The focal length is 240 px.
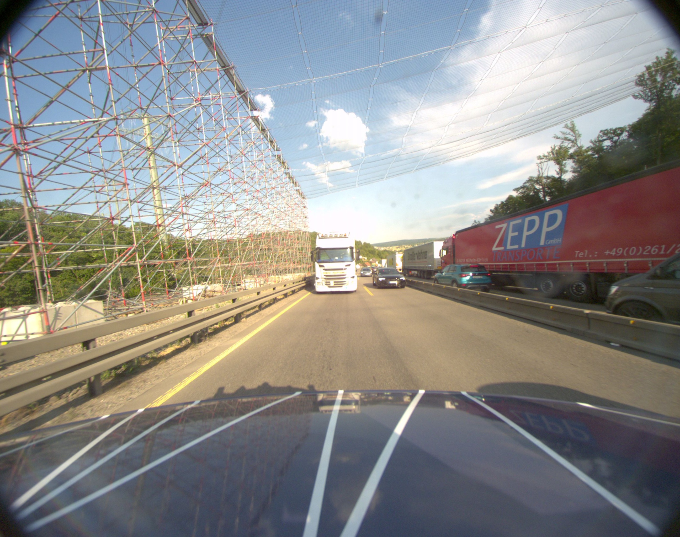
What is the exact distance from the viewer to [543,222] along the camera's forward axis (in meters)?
10.0

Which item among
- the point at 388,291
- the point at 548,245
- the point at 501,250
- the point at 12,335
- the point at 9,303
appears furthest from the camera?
the point at 9,303

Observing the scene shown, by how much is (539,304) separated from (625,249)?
3.08m

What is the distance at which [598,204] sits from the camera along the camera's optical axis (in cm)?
789

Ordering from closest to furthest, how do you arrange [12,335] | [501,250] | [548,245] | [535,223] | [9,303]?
[12,335] → [548,245] → [535,223] → [501,250] → [9,303]

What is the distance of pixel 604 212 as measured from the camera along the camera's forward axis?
7.70m

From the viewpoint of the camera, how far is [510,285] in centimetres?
1222

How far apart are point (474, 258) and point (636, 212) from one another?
8492mm

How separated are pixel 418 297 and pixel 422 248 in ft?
54.4

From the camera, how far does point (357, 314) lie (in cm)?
835

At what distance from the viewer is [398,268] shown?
44537 millimetres

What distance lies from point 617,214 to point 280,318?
11.1 meters

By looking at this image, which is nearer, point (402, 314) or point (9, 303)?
point (402, 314)

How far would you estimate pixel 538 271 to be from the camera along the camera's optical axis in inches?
407

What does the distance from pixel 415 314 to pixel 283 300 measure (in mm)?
7073

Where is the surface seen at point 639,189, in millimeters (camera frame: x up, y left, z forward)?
(2318, -8472, 6780)

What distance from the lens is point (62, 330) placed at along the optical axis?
20.9 ft

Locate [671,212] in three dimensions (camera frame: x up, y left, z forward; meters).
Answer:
(1.51, -8.48, 6.13)

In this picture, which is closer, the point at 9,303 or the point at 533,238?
the point at 533,238

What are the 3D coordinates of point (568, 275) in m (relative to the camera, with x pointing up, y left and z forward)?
(-0.16, -8.39, 8.83)

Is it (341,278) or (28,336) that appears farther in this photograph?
(341,278)

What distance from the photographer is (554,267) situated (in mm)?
9581

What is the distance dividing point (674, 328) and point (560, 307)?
16.7 feet
